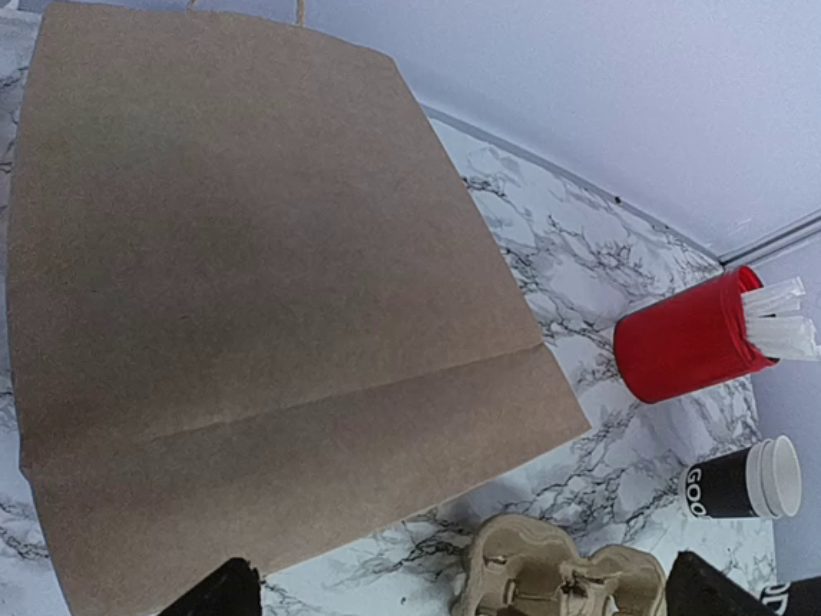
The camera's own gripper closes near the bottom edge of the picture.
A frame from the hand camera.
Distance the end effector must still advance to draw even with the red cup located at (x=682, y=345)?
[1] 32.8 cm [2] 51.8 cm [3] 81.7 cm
1
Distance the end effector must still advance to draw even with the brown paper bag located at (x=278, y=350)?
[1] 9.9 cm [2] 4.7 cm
1
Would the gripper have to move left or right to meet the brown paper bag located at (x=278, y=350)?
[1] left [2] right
1
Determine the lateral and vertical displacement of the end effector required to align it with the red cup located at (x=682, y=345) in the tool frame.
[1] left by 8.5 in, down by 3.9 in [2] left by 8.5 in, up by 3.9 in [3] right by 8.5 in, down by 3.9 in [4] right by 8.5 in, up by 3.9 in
3
